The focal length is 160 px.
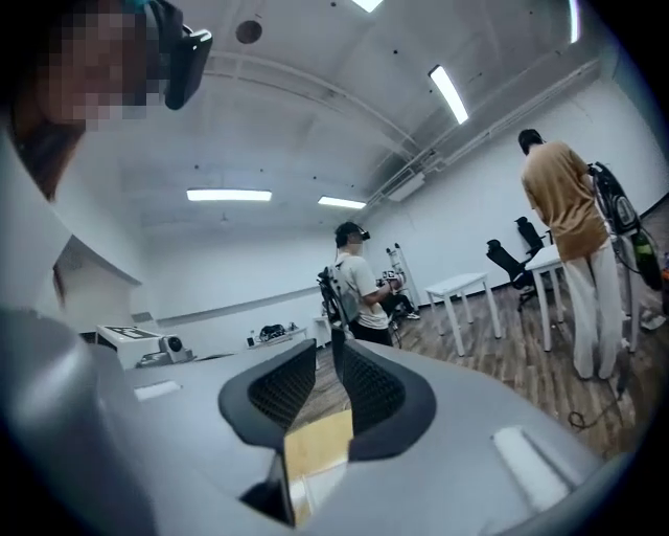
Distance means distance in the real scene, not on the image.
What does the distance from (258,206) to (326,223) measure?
1.773 m

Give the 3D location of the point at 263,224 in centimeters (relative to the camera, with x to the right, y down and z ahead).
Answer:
(-144.2, -83.0, 312.1)

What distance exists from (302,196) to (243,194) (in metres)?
1.440

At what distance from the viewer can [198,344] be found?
201.4cm

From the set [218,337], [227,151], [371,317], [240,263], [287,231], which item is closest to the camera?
[371,317]

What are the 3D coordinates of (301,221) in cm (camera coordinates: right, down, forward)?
(-72.0, -99.3, 357.5)

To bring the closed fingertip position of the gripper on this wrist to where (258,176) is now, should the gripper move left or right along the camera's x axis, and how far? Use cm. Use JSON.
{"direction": "left", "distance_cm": 120.5}

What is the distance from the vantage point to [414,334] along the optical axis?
7.126ft

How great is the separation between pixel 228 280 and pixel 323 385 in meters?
2.337

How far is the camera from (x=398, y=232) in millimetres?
3716

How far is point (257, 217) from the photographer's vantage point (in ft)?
9.739

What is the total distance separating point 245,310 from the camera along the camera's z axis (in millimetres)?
2607

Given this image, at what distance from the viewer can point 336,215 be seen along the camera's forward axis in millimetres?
4091

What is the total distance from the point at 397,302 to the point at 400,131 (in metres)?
3.202

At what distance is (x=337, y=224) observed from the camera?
4.284 metres

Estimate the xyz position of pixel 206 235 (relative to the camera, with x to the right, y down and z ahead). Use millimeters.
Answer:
(-2402, -552, 2519)

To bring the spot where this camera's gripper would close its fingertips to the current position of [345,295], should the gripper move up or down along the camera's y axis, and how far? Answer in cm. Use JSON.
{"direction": "down", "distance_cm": 14.0}

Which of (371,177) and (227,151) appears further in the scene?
(371,177)

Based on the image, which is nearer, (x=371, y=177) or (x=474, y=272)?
(x=474, y=272)

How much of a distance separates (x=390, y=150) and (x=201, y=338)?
190.02 inches

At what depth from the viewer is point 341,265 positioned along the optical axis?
101.4 cm

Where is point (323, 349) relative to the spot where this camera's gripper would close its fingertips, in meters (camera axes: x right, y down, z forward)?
(-0.181, 1.739, 2.976)

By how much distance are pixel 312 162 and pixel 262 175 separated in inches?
33.43

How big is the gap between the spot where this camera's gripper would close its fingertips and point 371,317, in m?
0.902

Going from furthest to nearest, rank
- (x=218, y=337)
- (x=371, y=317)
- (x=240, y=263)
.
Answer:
(x=240, y=263)
(x=218, y=337)
(x=371, y=317)

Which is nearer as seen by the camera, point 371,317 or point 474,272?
point 371,317

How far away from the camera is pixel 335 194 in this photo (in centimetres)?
336.6
